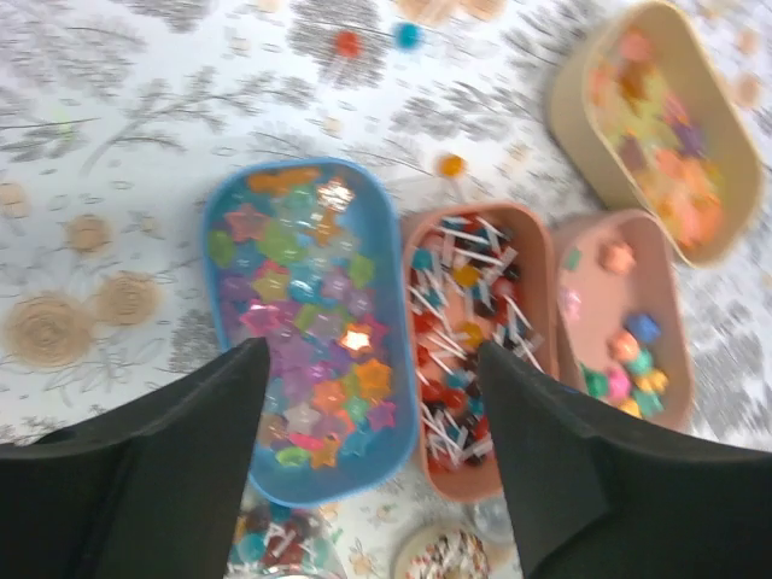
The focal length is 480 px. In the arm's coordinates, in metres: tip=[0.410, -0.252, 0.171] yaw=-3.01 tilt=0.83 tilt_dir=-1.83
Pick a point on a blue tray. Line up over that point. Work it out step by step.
Blue tray: at (368, 217)
Where the gripper would land: (285, 297)
Offset right in the picture ~ 0.047 m
Offset up in the picture ~ 0.046 m
Picture right, in the arm's axes = (cos(yaw), sin(yaw)) = (cos(-3.01), sin(-3.01)) = (-0.991, -0.131)
Picture up, in the arm's axes = (-sin(yaw), cos(yaw)) = (0.131, -0.991)
Move = offset right * picture right + offset up * picture up = 0.047 * (-0.991, -0.131) + 0.046 * (0.131, -0.991) = (-0.041, -0.052) m
Target = tip + move = (0.410, -0.252) + (-0.041, -0.052) = (0.369, -0.304) m
Distance to move = sqrt((-0.041)**2 + (-0.052)**2) = 0.066 m
Lined up to begin with (within 0.02 m)? 0.066 >= 0.02, so no
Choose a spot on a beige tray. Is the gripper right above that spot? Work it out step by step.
Beige tray: at (688, 69)
Where the gripper would land: (285, 297)
Offset right in the picture ~ 0.269 m
Offset up in the picture ~ 0.150 m
Picture right, in the arm's axes = (cos(yaw), sin(yaw)) = (cos(-3.01), sin(-3.01)) = (-0.991, -0.131)
Picture up, in the arm's axes = (-sin(yaw), cos(yaw)) = (0.131, -0.991)
Move = offset right * picture right + offset up * picture up = 0.269 * (-0.991, -0.131) + 0.150 * (0.131, -0.991) = (-0.247, -0.184) m
Target = tip + move = (0.410, -0.252) + (-0.247, -0.184) = (0.163, -0.436) m
Distance to move = sqrt((-0.247)**2 + (-0.184)**2) = 0.308 m
Lined up (within 0.02 m)? 0.308 >= 0.02, so no
